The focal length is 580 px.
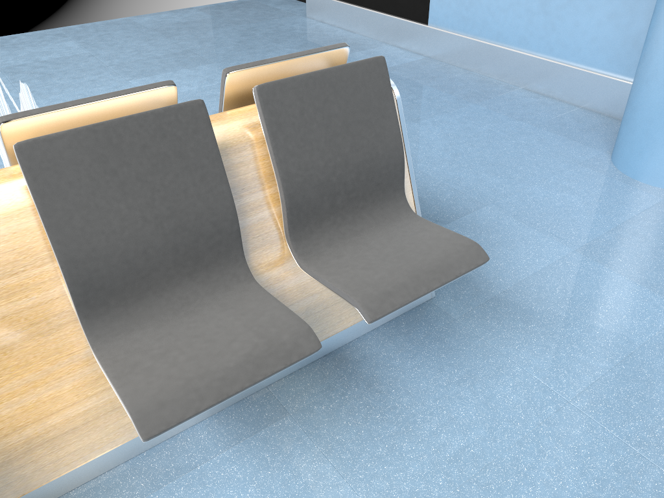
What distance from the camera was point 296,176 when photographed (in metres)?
1.76

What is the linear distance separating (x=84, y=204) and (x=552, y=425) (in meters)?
1.48

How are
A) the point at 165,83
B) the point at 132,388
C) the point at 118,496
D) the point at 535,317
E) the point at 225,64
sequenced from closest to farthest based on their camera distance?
the point at 132,388 → the point at 118,496 → the point at 165,83 → the point at 535,317 → the point at 225,64

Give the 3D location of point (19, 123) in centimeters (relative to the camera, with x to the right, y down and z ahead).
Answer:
(-82, -33, 150)

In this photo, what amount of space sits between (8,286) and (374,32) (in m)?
4.58

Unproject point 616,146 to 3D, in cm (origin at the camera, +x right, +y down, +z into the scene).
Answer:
(157, -56, 316)

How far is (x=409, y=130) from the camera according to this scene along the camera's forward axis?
3.61 meters

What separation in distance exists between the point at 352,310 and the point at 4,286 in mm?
1089

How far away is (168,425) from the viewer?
1302mm

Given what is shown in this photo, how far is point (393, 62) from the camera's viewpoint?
4761 millimetres

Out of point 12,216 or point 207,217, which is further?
point 207,217

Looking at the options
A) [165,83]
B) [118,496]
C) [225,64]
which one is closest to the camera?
[118,496]

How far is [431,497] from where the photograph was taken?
1565 mm

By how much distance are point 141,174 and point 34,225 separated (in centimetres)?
29

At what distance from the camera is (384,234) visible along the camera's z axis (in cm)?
194

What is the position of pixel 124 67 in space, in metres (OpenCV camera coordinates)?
(-1.71, -1.50, 4.74)

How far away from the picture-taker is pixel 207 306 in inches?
64.7

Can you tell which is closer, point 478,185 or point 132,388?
point 132,388

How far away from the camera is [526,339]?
2.06 metres

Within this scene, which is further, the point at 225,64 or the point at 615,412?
the point at 225,64

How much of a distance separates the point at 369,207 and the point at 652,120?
1785mm

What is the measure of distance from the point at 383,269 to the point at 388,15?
399 cm

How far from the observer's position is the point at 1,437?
148 cm
